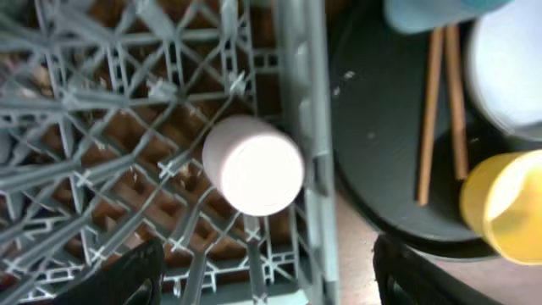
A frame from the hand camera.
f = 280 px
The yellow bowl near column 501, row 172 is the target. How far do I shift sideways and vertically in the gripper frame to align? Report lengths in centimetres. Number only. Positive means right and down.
22.9, 6.4
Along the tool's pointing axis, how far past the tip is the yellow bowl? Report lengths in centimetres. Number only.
16.4
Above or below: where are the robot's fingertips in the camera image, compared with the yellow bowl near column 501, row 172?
below
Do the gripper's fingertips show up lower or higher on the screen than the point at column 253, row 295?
higher
